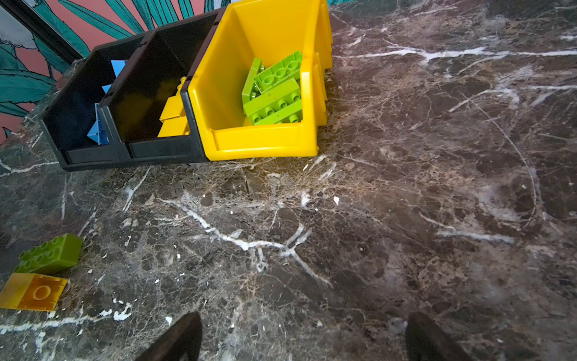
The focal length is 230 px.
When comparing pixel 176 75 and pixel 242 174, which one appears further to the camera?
pixel 176 75

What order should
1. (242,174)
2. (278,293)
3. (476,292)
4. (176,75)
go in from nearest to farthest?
(476,292) → (278,293) → (242,174) → (176,75)

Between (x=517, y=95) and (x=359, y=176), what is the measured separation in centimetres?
15.8

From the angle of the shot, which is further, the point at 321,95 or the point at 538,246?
the point at 321,95

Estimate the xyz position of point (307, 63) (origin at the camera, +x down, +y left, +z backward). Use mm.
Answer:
(-90, -17, -194)

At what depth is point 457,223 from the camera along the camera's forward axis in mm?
168

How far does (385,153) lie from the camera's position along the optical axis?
0.217 meters

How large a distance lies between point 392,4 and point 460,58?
14.0cm

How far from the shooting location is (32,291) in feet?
0.808

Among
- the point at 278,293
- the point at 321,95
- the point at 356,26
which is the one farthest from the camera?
the point at 356,26

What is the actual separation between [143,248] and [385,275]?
25.2 cm

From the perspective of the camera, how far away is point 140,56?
0.314 m

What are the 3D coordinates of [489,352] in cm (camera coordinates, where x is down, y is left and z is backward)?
(9.8, -12.3, -12.7)

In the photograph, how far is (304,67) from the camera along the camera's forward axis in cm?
19.4

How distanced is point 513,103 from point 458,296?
0.173 meters

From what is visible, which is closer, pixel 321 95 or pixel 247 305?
pixel 247 305

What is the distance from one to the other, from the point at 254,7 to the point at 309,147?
0.619 ft

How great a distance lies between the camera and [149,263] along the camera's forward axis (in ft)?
0.815

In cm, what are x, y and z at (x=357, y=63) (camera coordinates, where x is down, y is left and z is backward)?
(-13.6, -8.8, -29.2)

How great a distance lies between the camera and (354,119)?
0.820 feet

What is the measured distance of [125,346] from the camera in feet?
0.690

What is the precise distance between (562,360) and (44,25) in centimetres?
101.6

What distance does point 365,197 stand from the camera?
0.203 metres
